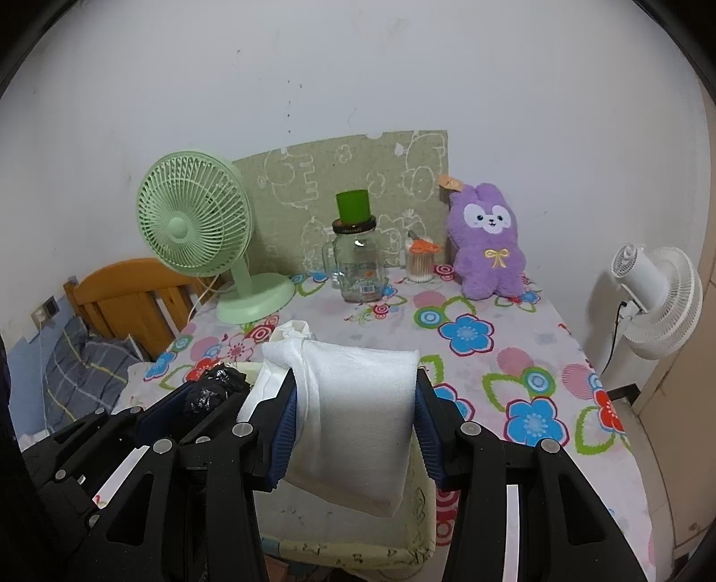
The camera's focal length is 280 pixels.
Input: Say how far the surface at x=157, y=282 is from the surface at x=463, y=177.
A) 49.3 centimeters
B) 81.6 centimeters
Output: B
Input: From this vantage point, how far off is the surface at x=254, y=477?
A) 13.1 centimeters
B) 19.4 centimeters
C) 6.0 centimeters
D) 8.9 centimeters
Output: C
Input: From the camera, how far is the surface at x=459, y=432?
A) 2.4 centimeters
B) 7.3 centimeters
C) 4.2 centimeters
Output: B
Input: What's the depth of the surface at x=376, y=290 in this frame?
A) 46.7 centimeters
B) 10.0 centimeters
C) 4.6 centimeters
D) 21.6 centimeters
Output: A
Input: Of the surface at x=157, y=282 and the surface at x=379, y=194, which is a longer way from the camera?
A) the surface at x=379, y=194
B) the surface at x=157, y=282
Output: B
Input: The surface at x=319, y=126 is how far from the camera?
A) 44.4 centimeters
B) 9.3 centimeters
C) 20.3 centimeters
D) 97.0 centimeters
Output: A
Input: Along the viewing direction, how far away is the surface at x=463, y=177?
A) 46.9 centimeters
B) 84.2 centimeters
Output: A
